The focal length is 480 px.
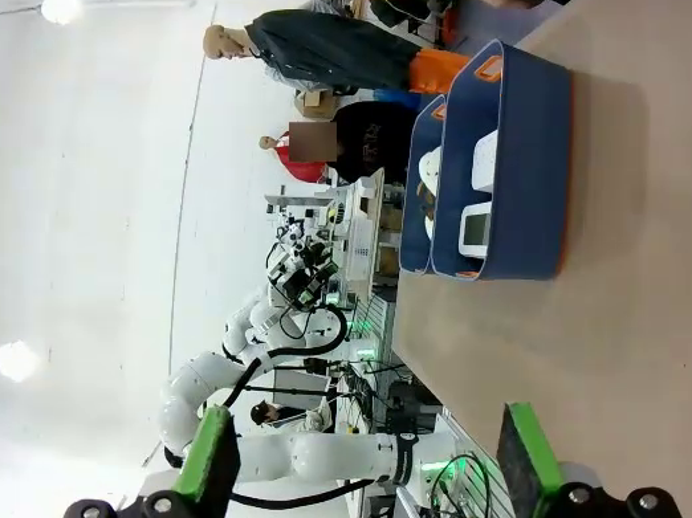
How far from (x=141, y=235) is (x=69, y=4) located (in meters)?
2.322

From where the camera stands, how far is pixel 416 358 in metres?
1.036

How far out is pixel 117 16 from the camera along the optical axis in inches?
165.41

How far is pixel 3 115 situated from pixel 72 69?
2.855 ft

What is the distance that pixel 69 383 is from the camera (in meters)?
4.233

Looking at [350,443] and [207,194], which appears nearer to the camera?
[350,443]

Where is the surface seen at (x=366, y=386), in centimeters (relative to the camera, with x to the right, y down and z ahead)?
(10.0, 62.1, 229.6)

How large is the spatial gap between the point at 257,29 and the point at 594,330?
6.546ft

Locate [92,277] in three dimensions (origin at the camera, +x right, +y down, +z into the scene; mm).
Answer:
(-2498, 159, 4293)

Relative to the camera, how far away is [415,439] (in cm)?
108.9

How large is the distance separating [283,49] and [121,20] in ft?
11.080

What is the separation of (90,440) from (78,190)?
2.549m

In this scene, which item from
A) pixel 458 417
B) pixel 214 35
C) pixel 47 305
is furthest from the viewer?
pixel 47 305

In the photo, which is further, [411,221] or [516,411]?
[411,221]

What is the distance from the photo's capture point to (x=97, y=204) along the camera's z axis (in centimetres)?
427.9

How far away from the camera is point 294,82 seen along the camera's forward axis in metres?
2.266

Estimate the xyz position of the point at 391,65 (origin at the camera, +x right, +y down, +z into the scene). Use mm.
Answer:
(206, -888, 2082)

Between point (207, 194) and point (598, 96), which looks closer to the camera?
point (598, 96)

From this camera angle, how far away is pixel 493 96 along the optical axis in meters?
0.643

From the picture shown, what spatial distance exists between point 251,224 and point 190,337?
1286mm

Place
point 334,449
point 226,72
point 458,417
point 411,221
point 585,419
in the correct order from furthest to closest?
1. point 226,72
2. point 334,449
3. point 411,221
4. point 458,417
5. point 585,419

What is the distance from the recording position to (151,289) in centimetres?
447.9

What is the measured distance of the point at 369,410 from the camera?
2283mm
